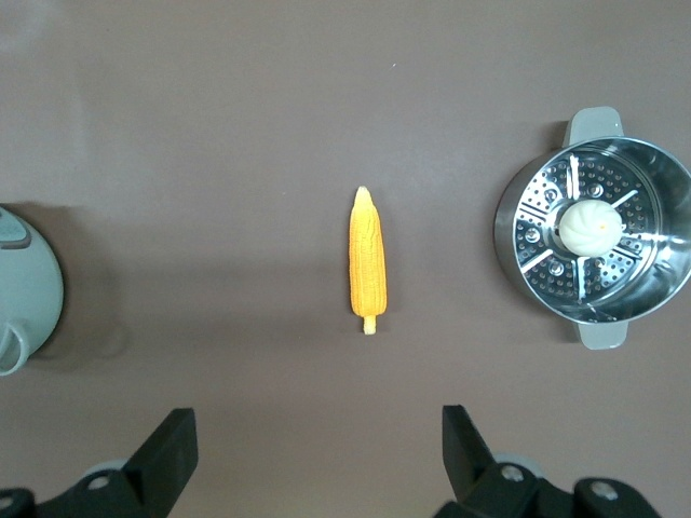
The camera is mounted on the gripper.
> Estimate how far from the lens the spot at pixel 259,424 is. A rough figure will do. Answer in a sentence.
The distance from the camera to the spot at pixel 259,424 is 64 centimeters.
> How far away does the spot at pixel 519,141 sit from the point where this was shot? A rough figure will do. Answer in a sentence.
In camera coordinates, the spot at pixel 519,141 has a depth of 58 centimeters.
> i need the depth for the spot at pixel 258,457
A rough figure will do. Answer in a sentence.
The spot at pixel 258,457 appears at a camera distance of 65 centimeters.
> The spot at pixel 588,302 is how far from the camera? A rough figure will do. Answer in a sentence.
The depth of the spot at pixel 588,302 is 60 centimeters.
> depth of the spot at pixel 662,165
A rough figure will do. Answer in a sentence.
The range from the camera to the spot at pixel 662,165 is 53 centimeters.
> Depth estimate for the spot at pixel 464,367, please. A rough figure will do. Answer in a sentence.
The distance from the camera to the spot at pixel 464,367 is 62 centimeters.
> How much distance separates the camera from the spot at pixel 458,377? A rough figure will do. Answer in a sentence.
The photo places the spot at pixel 458,377 at a depth of 63 centimeters.
